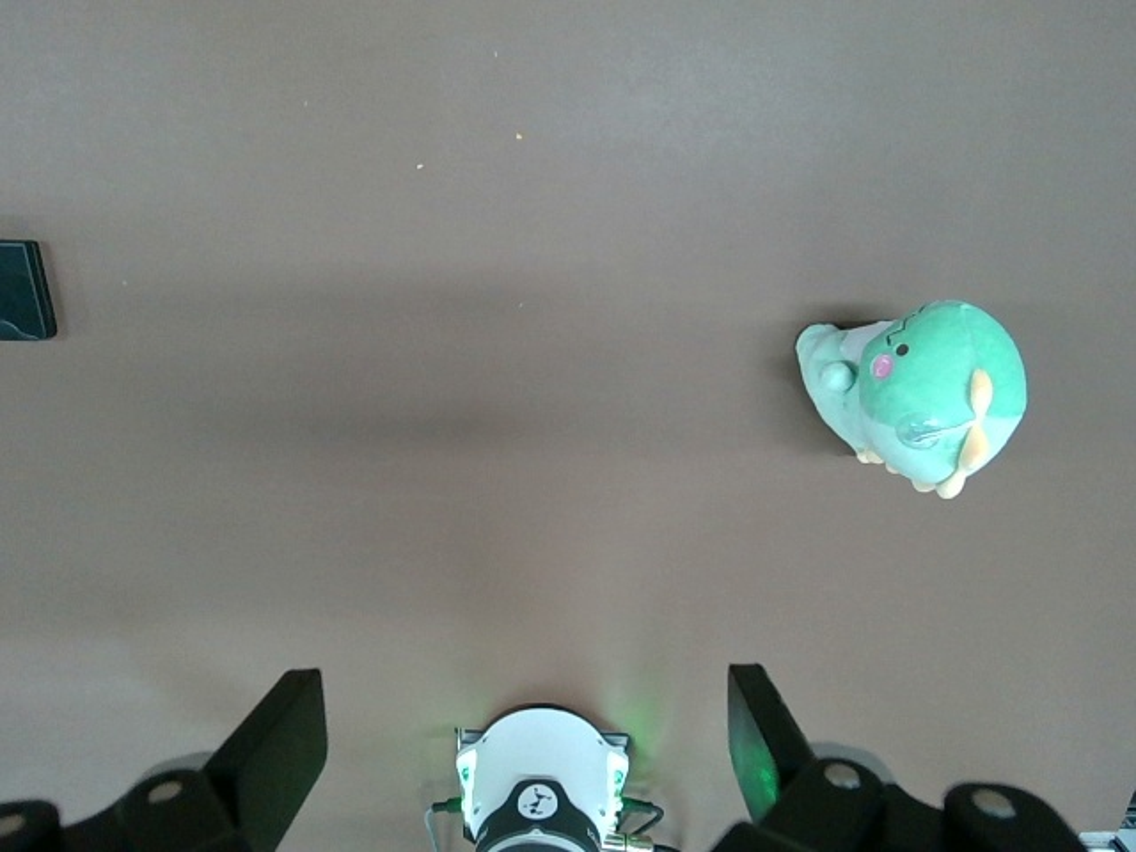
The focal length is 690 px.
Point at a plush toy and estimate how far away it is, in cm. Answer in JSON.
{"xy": [920, 389], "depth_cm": 43.9}
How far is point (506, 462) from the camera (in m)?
0.637
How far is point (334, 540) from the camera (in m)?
0.665
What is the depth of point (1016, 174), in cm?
55.0
